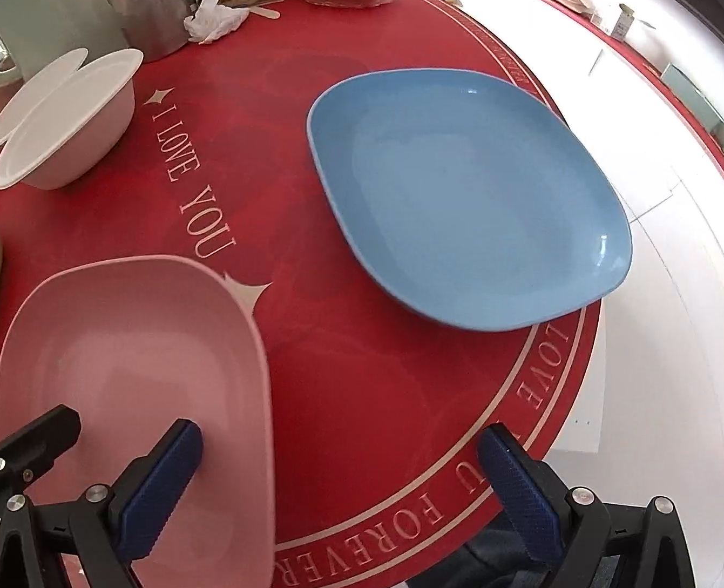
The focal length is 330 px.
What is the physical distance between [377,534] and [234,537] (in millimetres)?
58

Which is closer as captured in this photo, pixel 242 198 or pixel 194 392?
pixel 194 392

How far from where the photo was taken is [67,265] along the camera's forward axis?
139mm

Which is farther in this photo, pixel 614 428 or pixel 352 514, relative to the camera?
pixel 614 428

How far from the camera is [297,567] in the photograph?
0.329 ft

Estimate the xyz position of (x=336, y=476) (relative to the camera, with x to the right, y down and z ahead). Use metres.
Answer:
(-0.009, 0.071, 0.117)

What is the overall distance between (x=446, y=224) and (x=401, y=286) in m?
0.045

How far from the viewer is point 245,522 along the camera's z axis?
0.315 feet

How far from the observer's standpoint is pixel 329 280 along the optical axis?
14.6 cm

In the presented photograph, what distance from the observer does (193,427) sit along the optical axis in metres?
0.102

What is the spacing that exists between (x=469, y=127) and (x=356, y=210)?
0.342ft

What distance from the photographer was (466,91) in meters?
0.189

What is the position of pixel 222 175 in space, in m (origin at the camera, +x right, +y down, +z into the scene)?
(-0.075, -0.067, 0.164)

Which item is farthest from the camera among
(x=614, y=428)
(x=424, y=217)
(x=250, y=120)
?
(x=614, y=428)

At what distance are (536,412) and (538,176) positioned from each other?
0.445ft

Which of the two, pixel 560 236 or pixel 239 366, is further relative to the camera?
pixel 560 236

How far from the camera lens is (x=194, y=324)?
0.408ft

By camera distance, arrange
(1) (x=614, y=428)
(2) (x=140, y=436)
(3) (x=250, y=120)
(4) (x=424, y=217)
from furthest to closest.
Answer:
(1) (x=614, y=428) > (3) (x=250, y=120) > (4) (x=424, y=217) > (2) (x=140, y=436)

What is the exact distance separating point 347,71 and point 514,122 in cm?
12.1

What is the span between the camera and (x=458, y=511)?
114 millimetres

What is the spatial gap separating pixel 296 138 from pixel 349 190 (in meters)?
0.055

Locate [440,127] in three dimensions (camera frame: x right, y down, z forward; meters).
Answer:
(0.049, -0.102, 0.183)

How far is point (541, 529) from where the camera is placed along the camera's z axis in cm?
6.0
